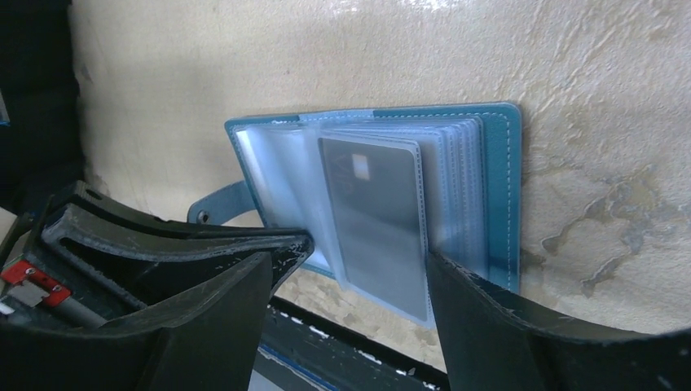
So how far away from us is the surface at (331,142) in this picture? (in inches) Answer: 6.3 in
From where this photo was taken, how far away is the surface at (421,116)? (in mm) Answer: 138 mm
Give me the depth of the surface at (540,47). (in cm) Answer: 10.9 cm
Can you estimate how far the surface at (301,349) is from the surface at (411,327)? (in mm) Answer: 128 mm
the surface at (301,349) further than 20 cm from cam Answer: yes
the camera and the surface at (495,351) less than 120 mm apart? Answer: yes
